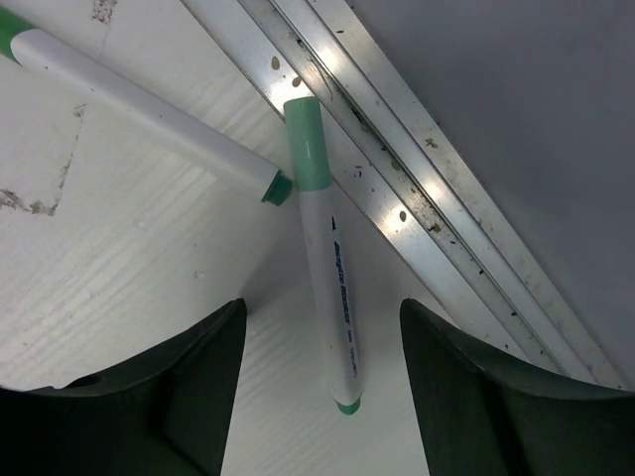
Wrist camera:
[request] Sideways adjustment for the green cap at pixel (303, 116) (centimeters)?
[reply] left: 0.6
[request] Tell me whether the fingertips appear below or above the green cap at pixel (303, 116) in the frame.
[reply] below
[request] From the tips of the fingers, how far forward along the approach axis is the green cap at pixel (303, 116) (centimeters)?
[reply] 3.5
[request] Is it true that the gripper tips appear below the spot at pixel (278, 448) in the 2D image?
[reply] no
